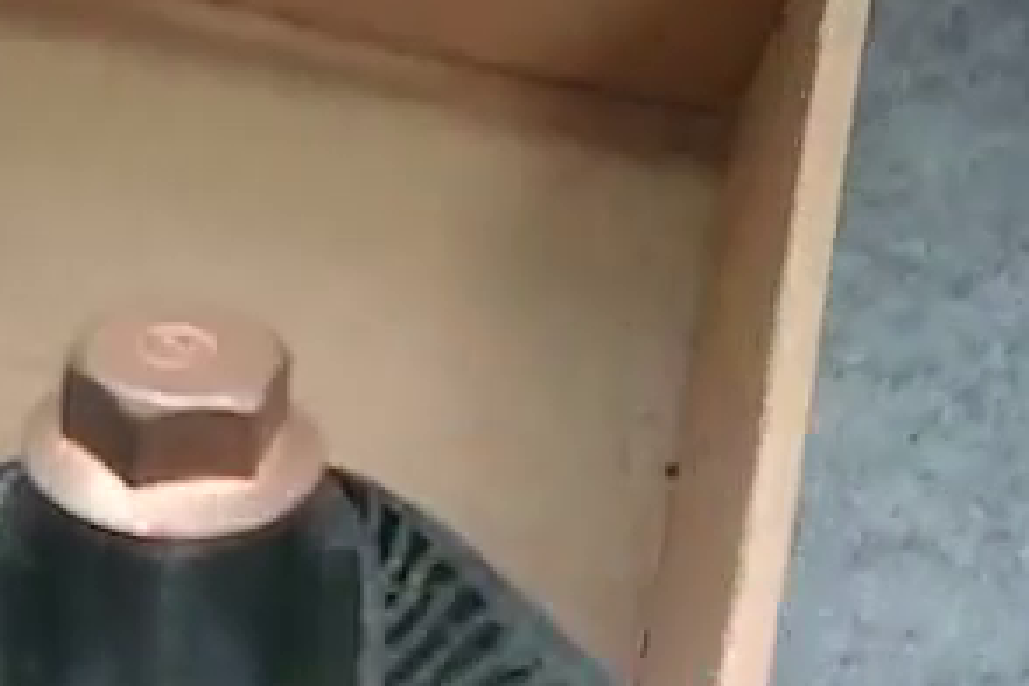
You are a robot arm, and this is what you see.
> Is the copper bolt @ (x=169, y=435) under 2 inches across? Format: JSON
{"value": true}
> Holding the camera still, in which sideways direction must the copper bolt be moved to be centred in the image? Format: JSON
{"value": "right"}
